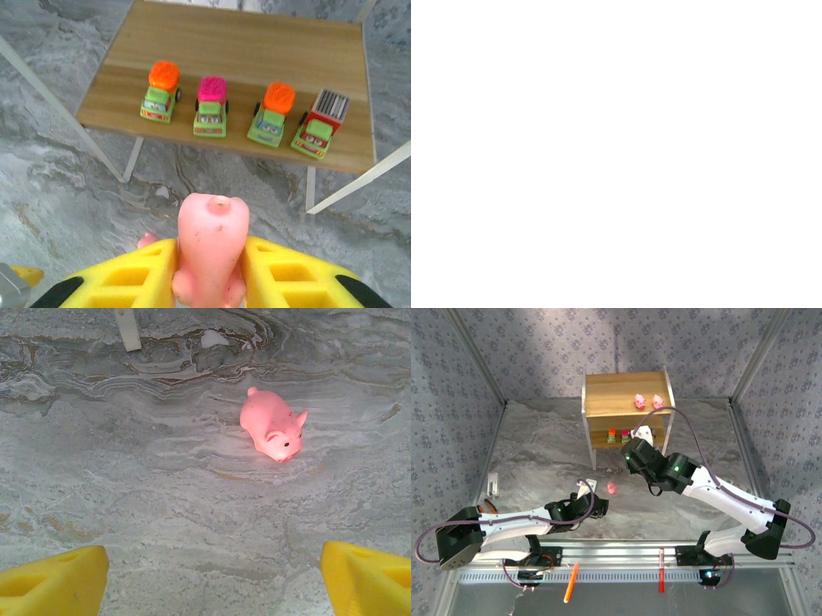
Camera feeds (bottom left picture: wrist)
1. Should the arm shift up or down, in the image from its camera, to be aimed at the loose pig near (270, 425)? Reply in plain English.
Going by the hand-eye camera, the hand must shift toward the loose pig near (270, 425) up.
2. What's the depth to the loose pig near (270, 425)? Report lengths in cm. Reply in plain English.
The distance between the lens and the loose pig near (270, 425) is 15.0 cm.
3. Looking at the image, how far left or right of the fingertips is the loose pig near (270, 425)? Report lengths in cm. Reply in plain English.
Measured sideways from the fingers, the position of the loose pig near (270, 425) is 3.4 cm right.
